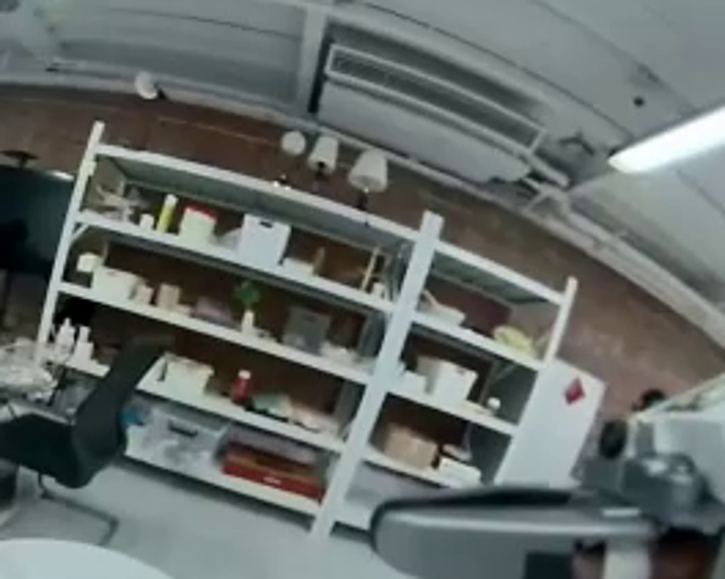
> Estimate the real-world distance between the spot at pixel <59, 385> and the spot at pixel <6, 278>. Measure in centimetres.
107.1
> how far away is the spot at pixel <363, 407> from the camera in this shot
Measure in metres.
2.254
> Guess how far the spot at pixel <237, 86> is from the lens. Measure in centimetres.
301.7
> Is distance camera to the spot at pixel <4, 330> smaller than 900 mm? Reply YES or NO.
NO
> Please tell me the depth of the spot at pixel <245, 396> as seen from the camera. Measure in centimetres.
226.5
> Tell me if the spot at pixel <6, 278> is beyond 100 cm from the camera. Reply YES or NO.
YES
